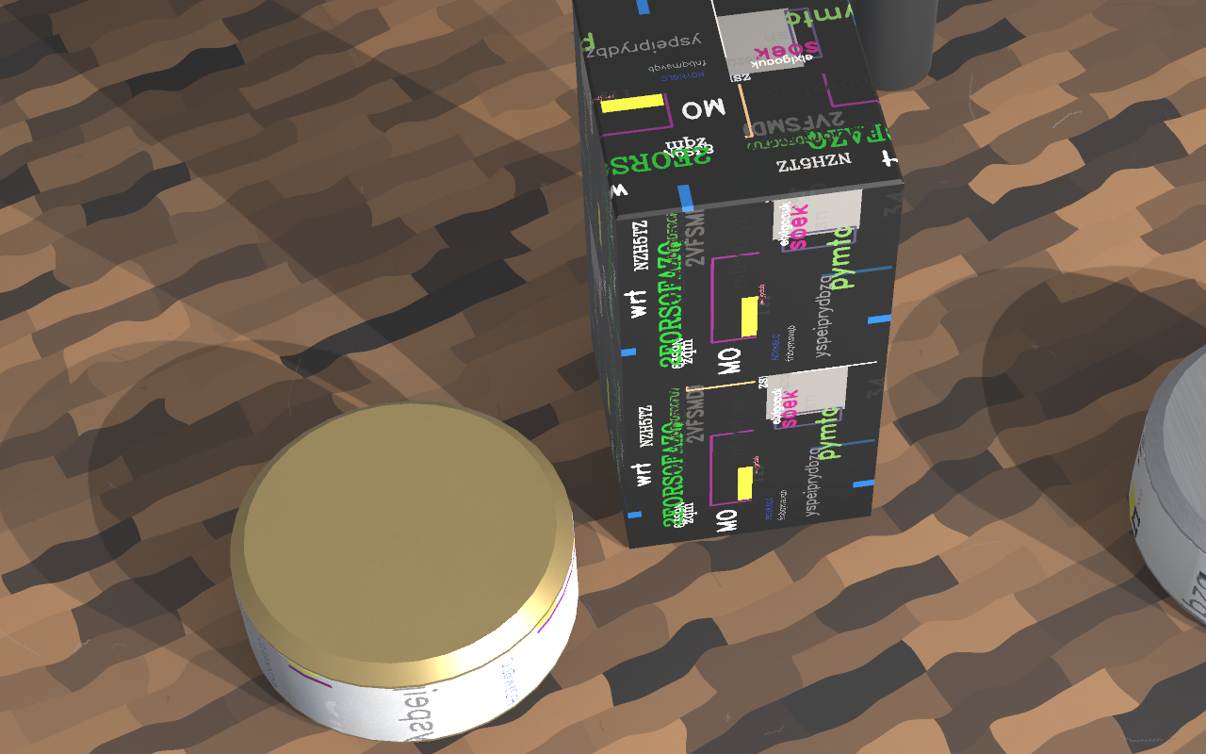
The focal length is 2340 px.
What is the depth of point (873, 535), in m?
0.612
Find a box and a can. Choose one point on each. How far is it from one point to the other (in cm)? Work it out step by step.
Box: at (736, 259), depth: about 52.6 cm
Can: at (406, 570), depth: about 56.8 cm
Offset in the image plane: about 10.7 cm
Depth offset = 56.8 - 52.6 = 4.2 cm
Straight-line distance = sqrt(offset in the image plane^2 + depth offset^2) = sqrt(10.7^2 + 4.2^2) = 11.5 cm
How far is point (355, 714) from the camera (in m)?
0.566
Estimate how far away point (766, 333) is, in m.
0.548
